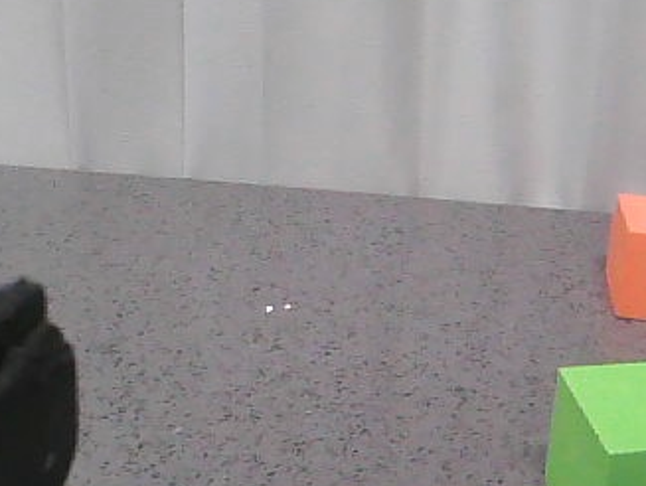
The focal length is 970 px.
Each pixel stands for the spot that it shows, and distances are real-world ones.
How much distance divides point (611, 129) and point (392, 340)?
266mm

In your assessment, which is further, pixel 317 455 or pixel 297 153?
pixel 297 153

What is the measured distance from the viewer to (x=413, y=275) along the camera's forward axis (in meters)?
0.641

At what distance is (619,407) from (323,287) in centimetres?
25.2

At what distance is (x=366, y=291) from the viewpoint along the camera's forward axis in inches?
24.49

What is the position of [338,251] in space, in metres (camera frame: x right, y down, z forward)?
(0.011, 0.006, 0.671)

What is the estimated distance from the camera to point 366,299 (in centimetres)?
61.5

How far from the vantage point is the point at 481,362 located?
0.553m

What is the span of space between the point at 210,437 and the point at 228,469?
2.6 centimetres

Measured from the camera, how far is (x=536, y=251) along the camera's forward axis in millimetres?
675

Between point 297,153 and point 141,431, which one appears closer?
point 141,431

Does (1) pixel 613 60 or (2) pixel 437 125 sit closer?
(1) pixel 613 60

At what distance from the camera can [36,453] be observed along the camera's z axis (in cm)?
9.4

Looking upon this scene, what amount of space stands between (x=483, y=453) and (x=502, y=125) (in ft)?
1.034

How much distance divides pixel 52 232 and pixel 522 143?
0.344m

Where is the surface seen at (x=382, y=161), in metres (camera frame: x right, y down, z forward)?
(0.046, -0.064, 0.752)

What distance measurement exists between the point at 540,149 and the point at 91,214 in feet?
1.095

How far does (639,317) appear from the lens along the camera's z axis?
593 mm

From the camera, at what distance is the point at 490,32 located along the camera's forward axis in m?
0.698

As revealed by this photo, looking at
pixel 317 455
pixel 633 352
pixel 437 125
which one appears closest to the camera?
pixel 317 455

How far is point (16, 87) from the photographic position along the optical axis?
2.530 feet

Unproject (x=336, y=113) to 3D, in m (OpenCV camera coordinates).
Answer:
(0.010, -0.099, 0.740)

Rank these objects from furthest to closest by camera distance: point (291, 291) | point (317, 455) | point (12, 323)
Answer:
1. point (291, 291)
2. point (317, 455)
3. point (12, 323)
